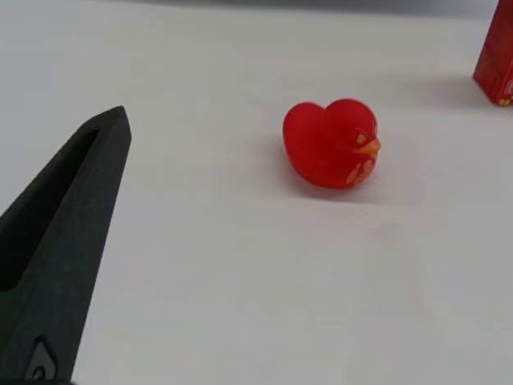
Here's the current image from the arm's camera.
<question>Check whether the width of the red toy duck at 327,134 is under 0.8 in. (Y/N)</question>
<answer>N</answer>
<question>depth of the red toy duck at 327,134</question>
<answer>approx. 245 mm</answer>
